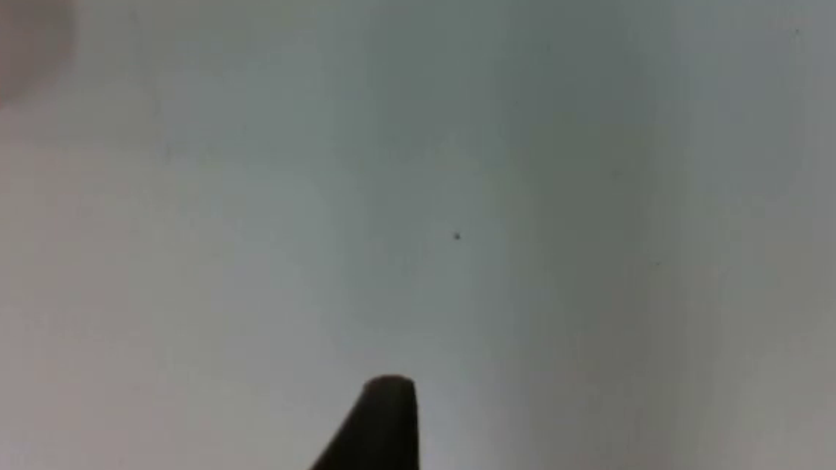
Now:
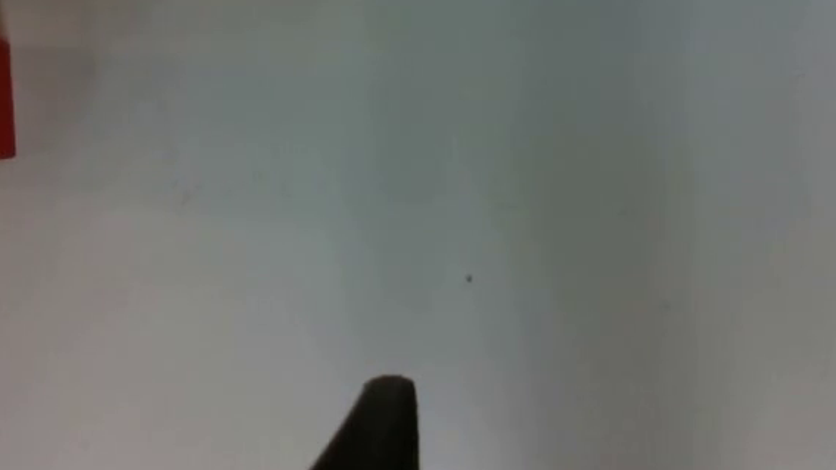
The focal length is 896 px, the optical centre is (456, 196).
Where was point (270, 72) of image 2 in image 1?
[256, 26]
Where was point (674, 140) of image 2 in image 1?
[670, 98]
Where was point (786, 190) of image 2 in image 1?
[783, 150]
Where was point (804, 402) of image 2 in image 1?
[796, 364]
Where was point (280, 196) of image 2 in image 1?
[267, 153]
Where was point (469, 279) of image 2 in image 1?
[457, 235]
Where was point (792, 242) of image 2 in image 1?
[788, 202]
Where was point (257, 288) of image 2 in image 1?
[243, 246]
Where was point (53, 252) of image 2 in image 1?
[34, 208]
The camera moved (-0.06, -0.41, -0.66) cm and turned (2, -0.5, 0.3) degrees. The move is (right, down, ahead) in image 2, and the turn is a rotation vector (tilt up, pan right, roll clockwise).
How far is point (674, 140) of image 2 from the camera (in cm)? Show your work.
In image 1: (670, 98)
Lens distortion: small
Corrected for the turn = (670, 98) rotated by (-2, 0.5, -0.3) degrees = (677, 128)
Parallax in y = 128 - 140 = -12 px
Pixels from centre = 128 - 196 = -68 px
Depth = (focal length * move down - pixels from centre * move ahead) / parallax = (896 * (-0.41) - (-68) * (-0.66)) / (-12) = (-367.36 - 44.88) / (-12) = -412.24 / (-12) = 34.4 cm
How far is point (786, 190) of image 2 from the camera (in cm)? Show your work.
In image 1: (783, 150)
Lens distortion: small
Corrected for the turn = (783, 150) rotated by (-2, 0.5, -0.3) degrees = (791, 179)
Parallax in y = 179 - 190 = -11 px
Pixels from centre = 179 - 196 = -17 px
Depth = (focal length * move down - pixels from centre * move ahead) / parallax = (896 * (-0.41) - (-17) * (-0.66)) / (-11) = (-367.36 - 11.22) / (-11) = -378.58 / (-11) = 34.4 cm
